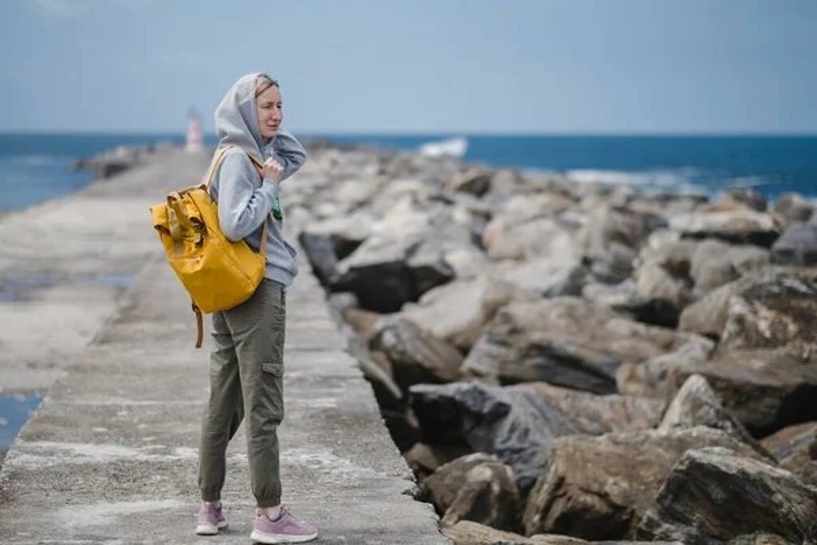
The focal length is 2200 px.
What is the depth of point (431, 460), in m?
10.750
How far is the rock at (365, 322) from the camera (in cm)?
1665.6
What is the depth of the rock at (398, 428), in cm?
1141.4
